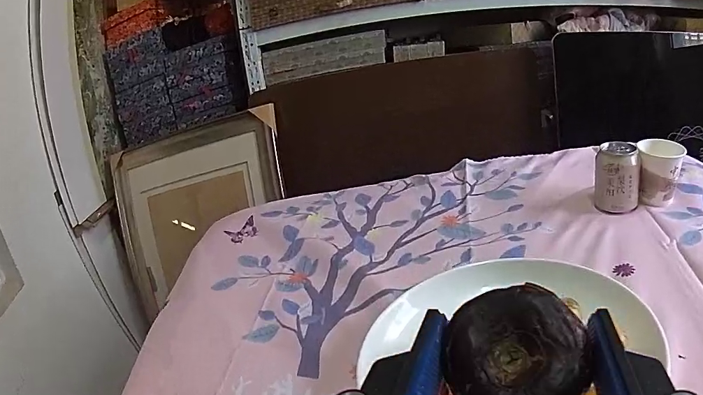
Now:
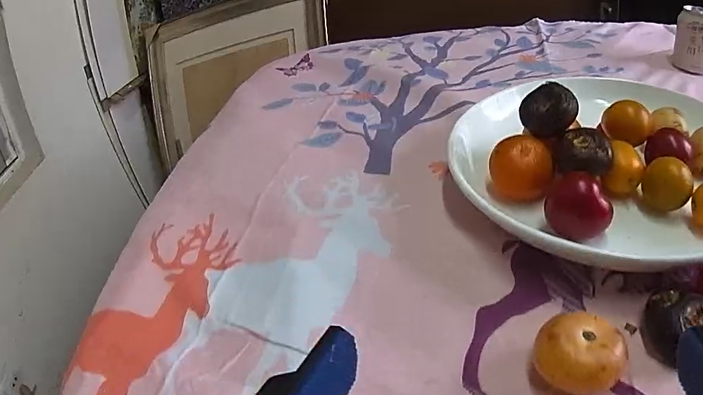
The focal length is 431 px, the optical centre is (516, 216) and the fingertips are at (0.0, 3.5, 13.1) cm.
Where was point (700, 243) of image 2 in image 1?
out of view
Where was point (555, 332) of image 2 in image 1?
out of view
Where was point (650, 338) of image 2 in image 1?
out of view
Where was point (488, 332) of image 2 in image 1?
out of view
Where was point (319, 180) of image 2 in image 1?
[260, 385]
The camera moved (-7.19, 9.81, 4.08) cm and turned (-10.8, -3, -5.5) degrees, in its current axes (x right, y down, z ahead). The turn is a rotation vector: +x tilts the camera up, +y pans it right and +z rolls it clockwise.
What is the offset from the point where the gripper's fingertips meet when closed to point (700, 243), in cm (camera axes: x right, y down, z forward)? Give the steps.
In image 1: out of view, so can't triangulate
Depth by eye ~ 26.3 cm
Right of the camera ~ 12.1 cm
Down from the camera ~ 1.8 cm
From the fingertips = (right, down, depth) - fingertips = (12.1, 1.8, 26.3) - (0.0, 3.5, 13.1) = (12.1, -1.7, 13.2) cm
Would closing now pinch that exact spot? no
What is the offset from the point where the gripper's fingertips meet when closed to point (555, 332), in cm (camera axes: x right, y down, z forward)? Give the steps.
In image 1: out of view, so can't triangulate
Depth by eye ~ 19.0 cm
Right of the camera ~ 1.8 cm
Down from the camera ~ 5.3 cm
From the fingertips = (right, down, depth) - fingertips = (1.8, 5.3, 19.0) - (0.0, 3.5, 13.1) = (1.8, 1.8, 5.9) cm
Would closing now pinch that exact spot? no
